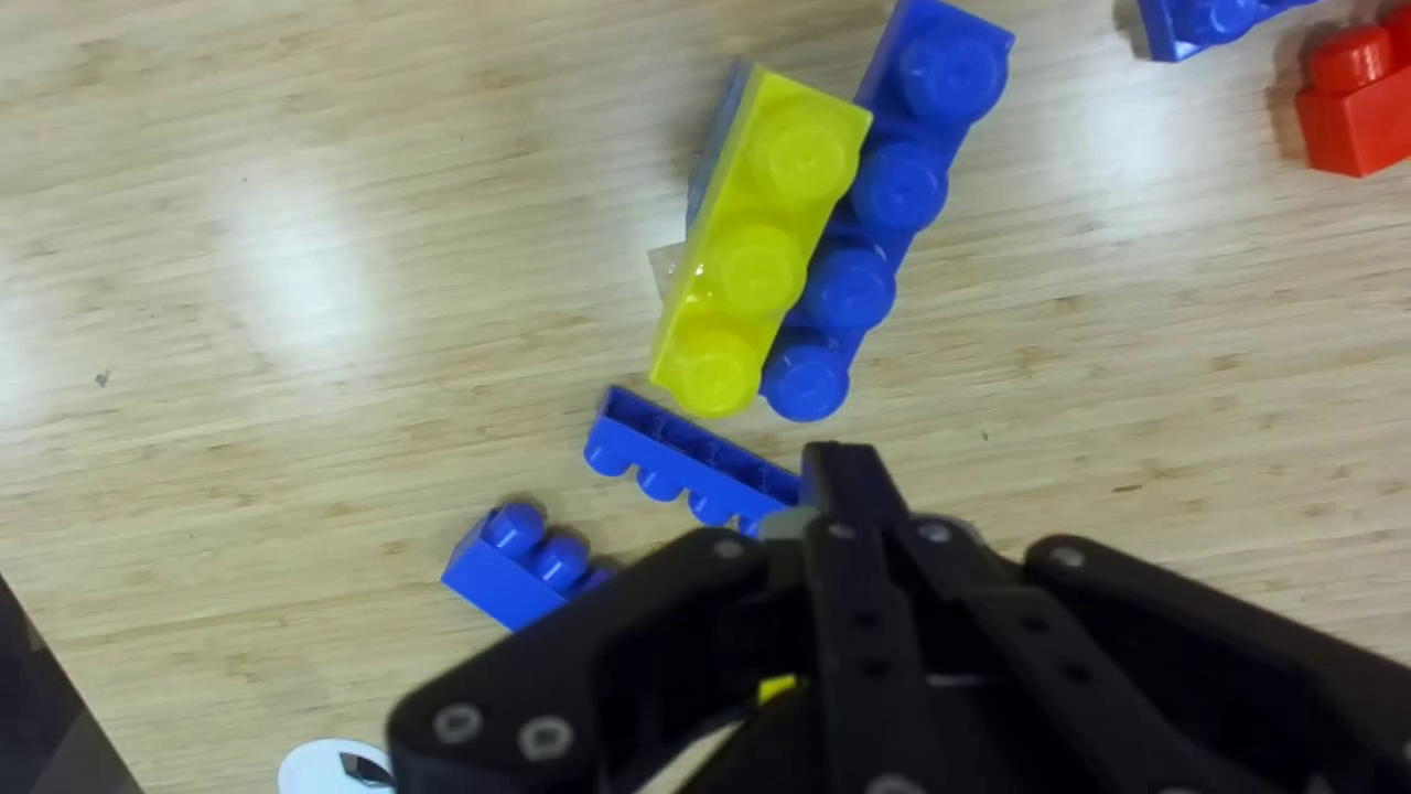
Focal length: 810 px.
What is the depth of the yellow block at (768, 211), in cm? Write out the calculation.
Real span ≈ 9.5 cm
Edge pixels: (691, 412), (815, 90)
Span in pixels = √((815 - 691)² + (412 - 90)²) = 345 px
Distance = focal length × real span / span in pixels = 810 × 9.5 / 345 = 22.3 cm
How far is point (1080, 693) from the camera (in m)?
0.085
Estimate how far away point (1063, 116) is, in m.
0.372
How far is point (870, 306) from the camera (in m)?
0.240
